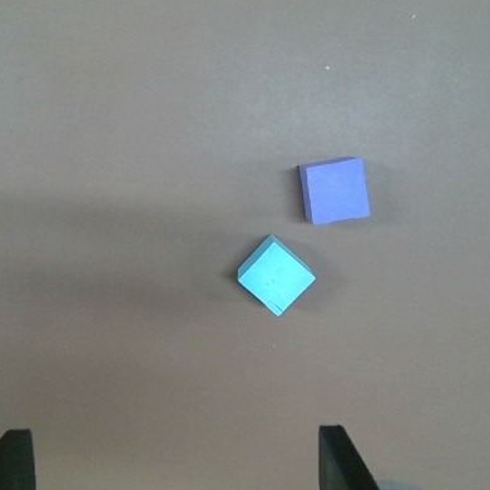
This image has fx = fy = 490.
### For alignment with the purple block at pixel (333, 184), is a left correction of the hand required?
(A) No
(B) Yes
A

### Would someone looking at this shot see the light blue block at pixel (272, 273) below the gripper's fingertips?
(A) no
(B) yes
A

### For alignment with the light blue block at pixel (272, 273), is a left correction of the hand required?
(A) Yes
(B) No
B

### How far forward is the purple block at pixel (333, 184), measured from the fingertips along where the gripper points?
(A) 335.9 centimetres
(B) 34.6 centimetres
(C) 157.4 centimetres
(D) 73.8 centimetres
B

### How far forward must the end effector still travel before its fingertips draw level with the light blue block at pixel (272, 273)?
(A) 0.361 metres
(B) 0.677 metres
A

